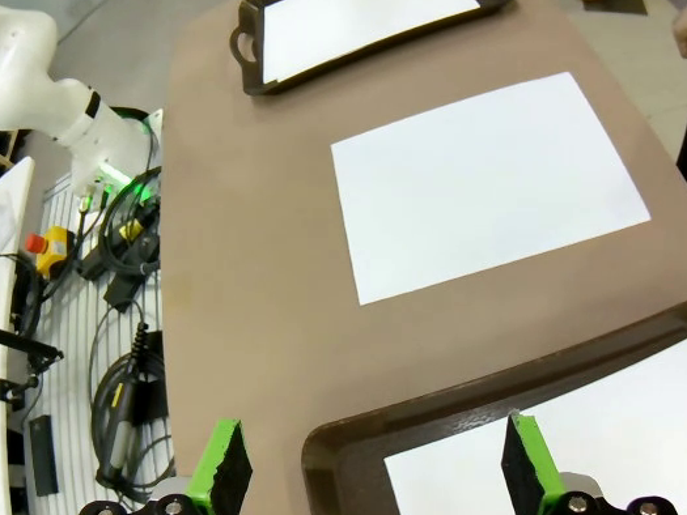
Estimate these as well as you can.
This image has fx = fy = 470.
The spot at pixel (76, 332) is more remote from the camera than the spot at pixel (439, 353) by 0.385m.
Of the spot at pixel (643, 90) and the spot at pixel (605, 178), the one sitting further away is the spot at pixel (643, 90).
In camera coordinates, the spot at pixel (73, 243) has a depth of 0.858m.
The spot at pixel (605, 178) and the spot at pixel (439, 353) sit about 0.242m from each other.
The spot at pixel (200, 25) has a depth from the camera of 0.808m.
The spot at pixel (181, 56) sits 0.781m from the camera.
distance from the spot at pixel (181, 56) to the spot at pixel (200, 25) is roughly 0.086m
